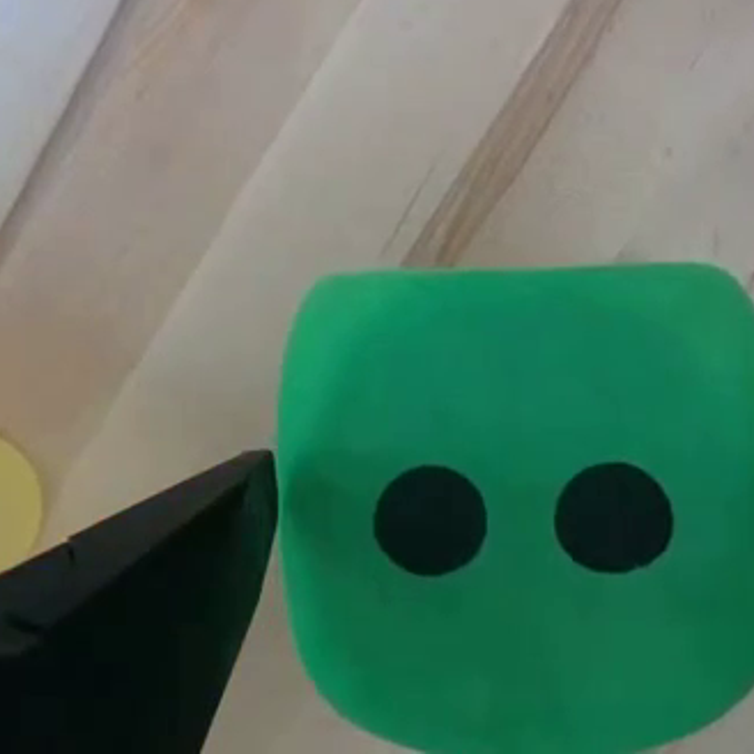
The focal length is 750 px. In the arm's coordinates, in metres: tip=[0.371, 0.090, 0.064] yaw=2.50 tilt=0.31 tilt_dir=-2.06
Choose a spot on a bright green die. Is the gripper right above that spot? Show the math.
Bright green die: at (529, 499)
Going straight down, the gripper lands at: (537, 476)
Error right in the image ≈ -0.001 m
Error up in the image ≈ -0.003 m
Image right, in the arm's axes = (cos(yaw), sin(yaw)) = (cos(2.50), sin(2.50)) = (-0.801, 0.598)
Image up, in the arm's axes = (-sin(yaw), cos(yaw)) = (-0.598, -0.801)
Move = error right × image right + error up × image up = -0.001 × (-0.801, 0.598) + (-0.003) × (-0.598, -0.801) = (0.003, 0.002) m
Goal = tip + move = (0.371, 0.090) + (0.003, 0.002) = (0.374, 0.092) m
Distance to move = √(0.003² + 0.002²) = 0.004 m
Lined up (within 0.02 m)? 0.004 < 0.02, so yes
